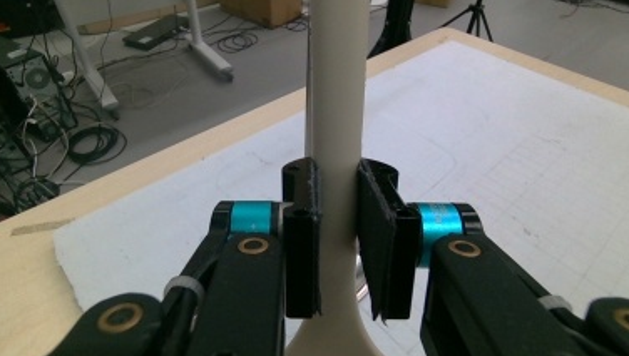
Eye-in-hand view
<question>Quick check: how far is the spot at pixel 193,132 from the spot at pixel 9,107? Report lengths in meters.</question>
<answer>roughly 0.674 m</answer>
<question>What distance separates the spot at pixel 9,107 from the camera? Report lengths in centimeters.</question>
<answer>roughly 131.4 cm</answer>
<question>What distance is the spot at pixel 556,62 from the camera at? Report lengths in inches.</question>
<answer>roughly 83.7 in</answer>
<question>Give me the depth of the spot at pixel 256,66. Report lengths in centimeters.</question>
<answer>roughly 199.3 cm</answer>
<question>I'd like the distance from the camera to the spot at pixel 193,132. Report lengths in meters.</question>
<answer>roughly 1.559 m</answer>
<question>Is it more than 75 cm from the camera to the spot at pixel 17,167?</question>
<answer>yes</answer>
